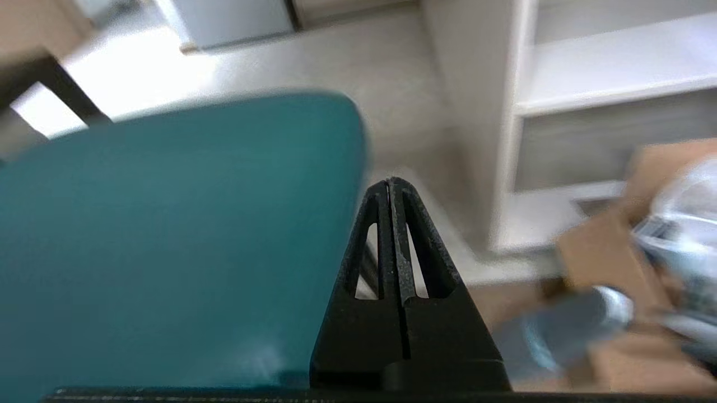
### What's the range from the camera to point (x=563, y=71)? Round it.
0.56 m

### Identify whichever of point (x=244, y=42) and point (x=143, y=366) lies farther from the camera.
Point (x=244, y=42)

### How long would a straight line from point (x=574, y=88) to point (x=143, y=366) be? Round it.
0.60 m

